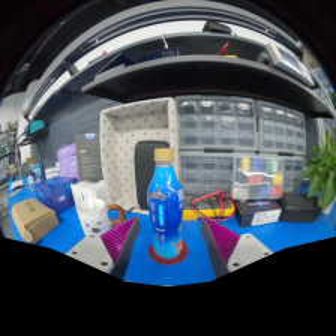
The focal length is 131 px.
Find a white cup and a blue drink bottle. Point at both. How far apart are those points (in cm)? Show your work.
White cup: at (94, 215), depth ≈ 23.8 cm
Blue drink bottle: at (165, 201), depth ≈ 19.0 cm
Gap in the image plane ≈ 16.8 cm
Depth gap = 23.8 − 19.0 = 4.8 cm
Distance = √(gap in the image plane² + depth gap²) = √(16.8² + 4.8²) = 17.5 cm
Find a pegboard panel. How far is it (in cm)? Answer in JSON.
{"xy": [86, 122], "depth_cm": 73.4}
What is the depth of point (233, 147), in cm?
38.7
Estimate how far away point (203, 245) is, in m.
0.260
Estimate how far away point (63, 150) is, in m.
0.486
